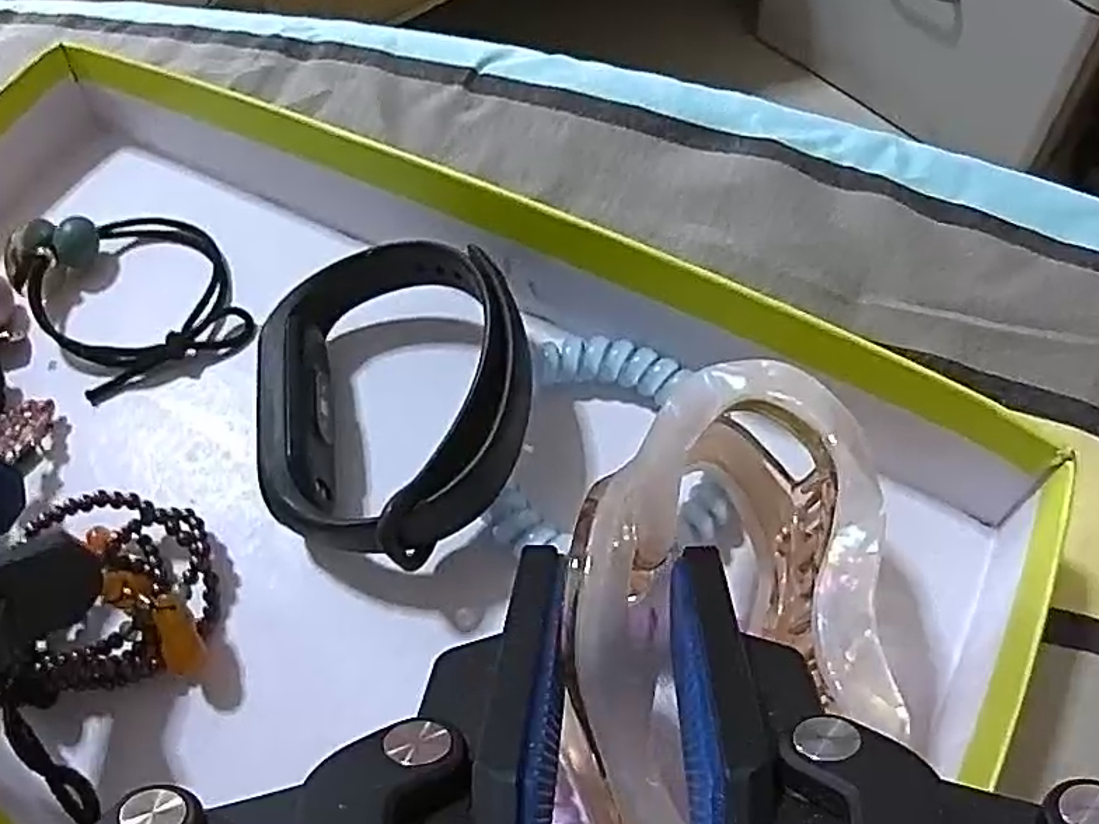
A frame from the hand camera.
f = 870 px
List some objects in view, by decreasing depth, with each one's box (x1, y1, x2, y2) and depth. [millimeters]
black fitness band: [24, 216, 255, 405]; 186 mm
blue spiral hair tie: [485, 335, 735, 549]; 179 mm
black fitness band: [258, 241, 533, 572]; 145 mm

